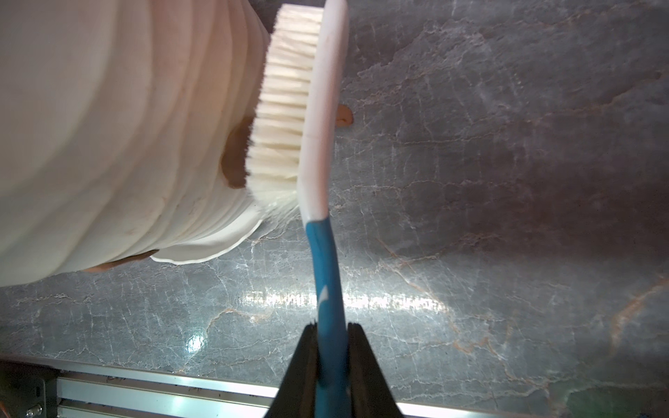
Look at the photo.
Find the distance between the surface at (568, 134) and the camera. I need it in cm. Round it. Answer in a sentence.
The camera is separated from the surface at (568, 134) by 17 cm.
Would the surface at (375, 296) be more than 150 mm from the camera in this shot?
Yes.
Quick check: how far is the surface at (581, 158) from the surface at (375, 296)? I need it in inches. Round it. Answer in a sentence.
The 3D distance between the surface at (581, 158) and the surface at (375, 296) comes to 7 in.
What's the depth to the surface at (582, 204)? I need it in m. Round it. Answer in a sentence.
The range from the camera to the surface at (582, 204) is 0.17 m.
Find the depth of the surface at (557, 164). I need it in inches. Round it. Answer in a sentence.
From the viewpoint of this photo, the surface at (557, 164) is 7 in away.
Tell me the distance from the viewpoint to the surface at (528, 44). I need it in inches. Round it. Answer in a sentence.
Relative to the camera, the surface at (528, 44) sits at a depth of 7 in.
